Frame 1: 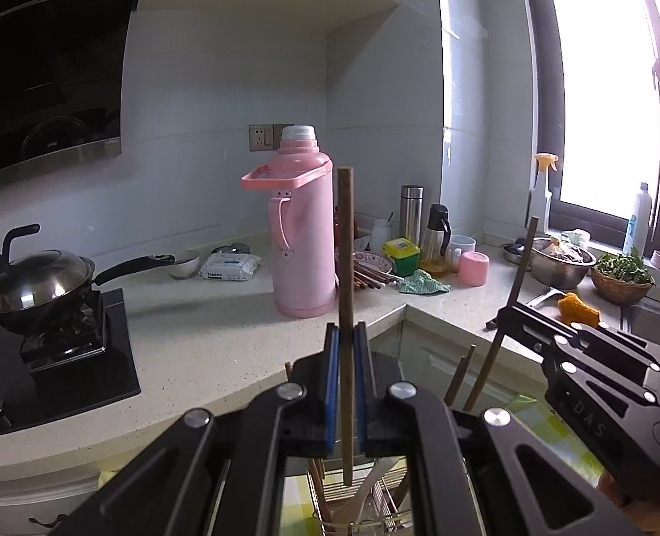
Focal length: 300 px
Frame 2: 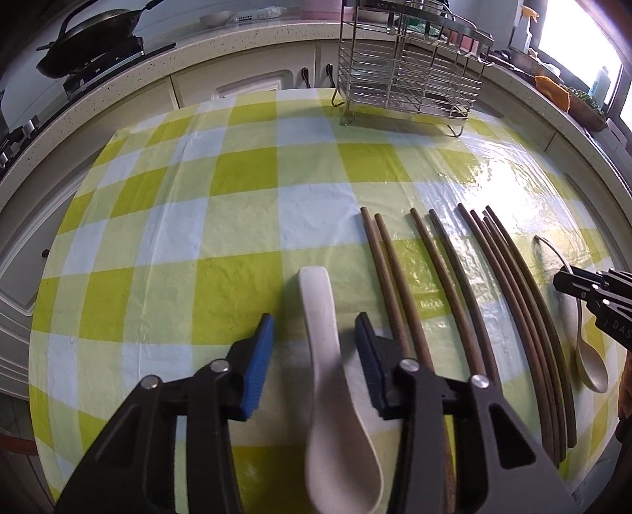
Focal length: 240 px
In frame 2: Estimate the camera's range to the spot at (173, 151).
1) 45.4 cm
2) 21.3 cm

2

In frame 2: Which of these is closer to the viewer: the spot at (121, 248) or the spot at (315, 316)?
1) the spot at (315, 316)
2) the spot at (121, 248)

1

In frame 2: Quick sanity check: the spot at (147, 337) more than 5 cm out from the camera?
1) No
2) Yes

2

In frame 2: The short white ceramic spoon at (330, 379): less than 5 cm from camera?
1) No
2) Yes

1

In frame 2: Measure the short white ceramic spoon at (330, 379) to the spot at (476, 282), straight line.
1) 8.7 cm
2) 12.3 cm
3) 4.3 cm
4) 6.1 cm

2

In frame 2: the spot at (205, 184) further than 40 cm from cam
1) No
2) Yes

1

